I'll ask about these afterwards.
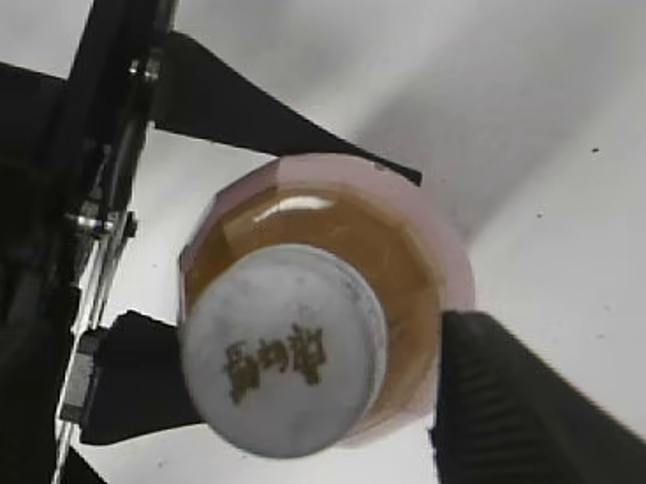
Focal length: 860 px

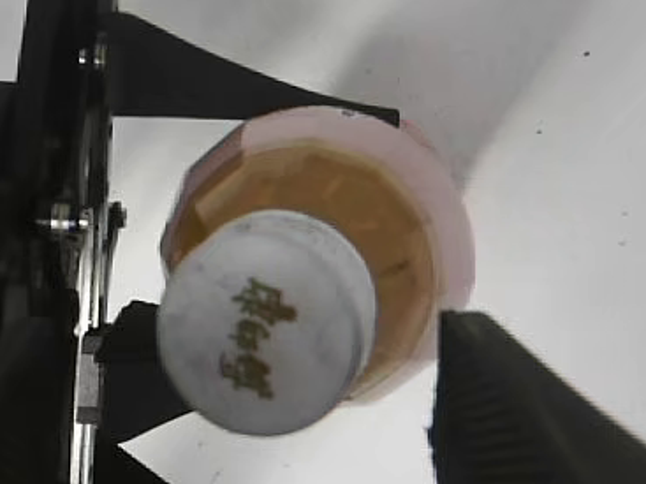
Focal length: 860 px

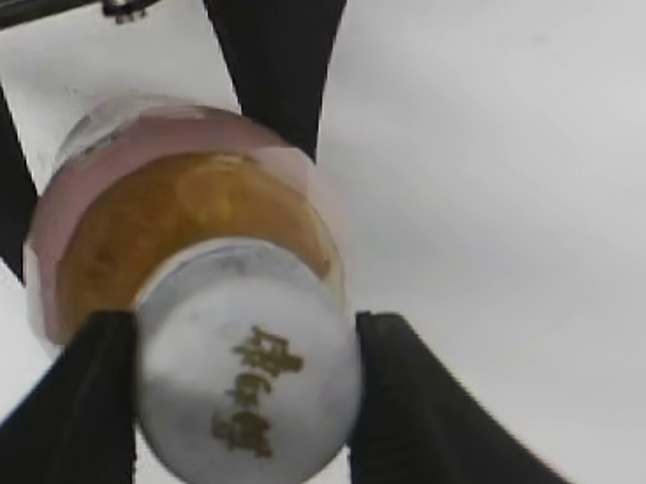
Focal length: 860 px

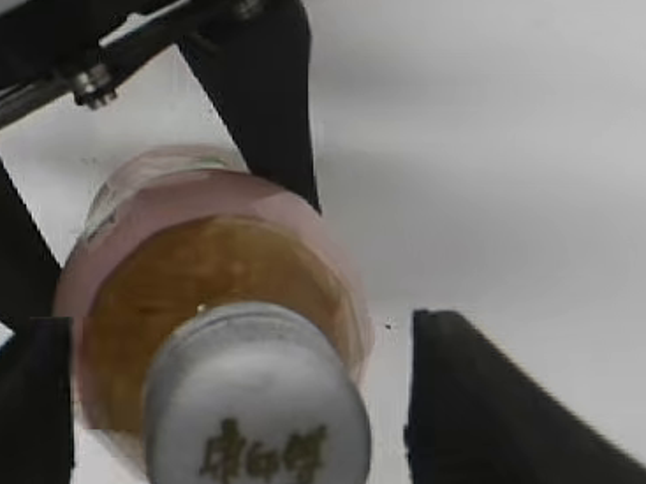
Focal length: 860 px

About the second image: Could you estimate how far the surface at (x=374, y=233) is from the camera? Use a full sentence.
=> The estimated depth of the surface at (x=374, y=233) from the camera is 165mm.
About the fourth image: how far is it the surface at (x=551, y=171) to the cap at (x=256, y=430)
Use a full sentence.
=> As the crow flies, the surface at (x=551, y=171) to the cap at (x=256, y=430) is 276mm.
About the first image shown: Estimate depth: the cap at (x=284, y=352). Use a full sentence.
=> As far as I can tell, the cap at (x=284, y=352) is 130mm from the camera.
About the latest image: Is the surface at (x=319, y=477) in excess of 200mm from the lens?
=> No
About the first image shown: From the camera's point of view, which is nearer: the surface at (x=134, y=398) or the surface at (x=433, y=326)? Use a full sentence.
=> Of the surface at (x=134, y=398) and the surface at (x=433, y=326), the lower depth value goes to the surface at (x=433, y=326).
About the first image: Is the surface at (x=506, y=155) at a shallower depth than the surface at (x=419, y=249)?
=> No
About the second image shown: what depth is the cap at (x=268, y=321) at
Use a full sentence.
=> Along the camera's viewing axis, the cap at (x=268, y=321) is 122mm out.
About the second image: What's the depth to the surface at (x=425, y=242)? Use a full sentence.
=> Seen from the camera, the surface at (x=425, y=242) lies at a depth of 169mm.
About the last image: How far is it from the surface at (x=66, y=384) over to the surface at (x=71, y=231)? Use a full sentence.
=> Measured in 3D, the distance from the surface at (x=66, y=384) to the surface at (x=71, y=231) is 225mm.
